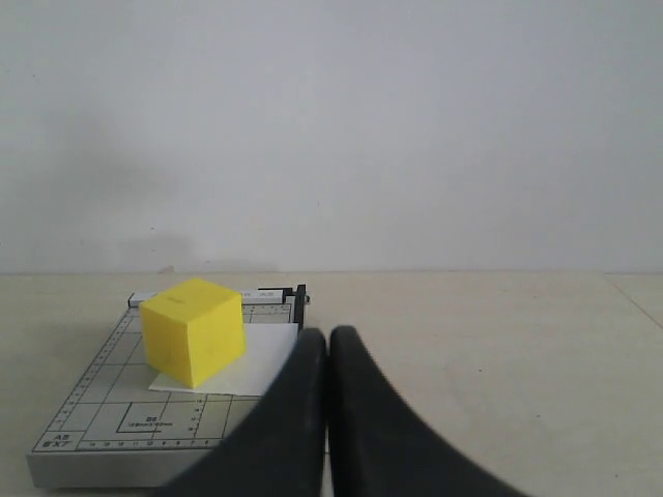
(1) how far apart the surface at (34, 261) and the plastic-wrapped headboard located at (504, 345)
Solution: I don't see the plastic-wrapped headboard anywhere in the frame.
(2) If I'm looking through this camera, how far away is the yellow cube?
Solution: Somewhere near 15.8 inches.
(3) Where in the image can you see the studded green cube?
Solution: I can't see the studded green cube here.
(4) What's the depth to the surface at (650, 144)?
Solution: 25.4 inches, roughly.
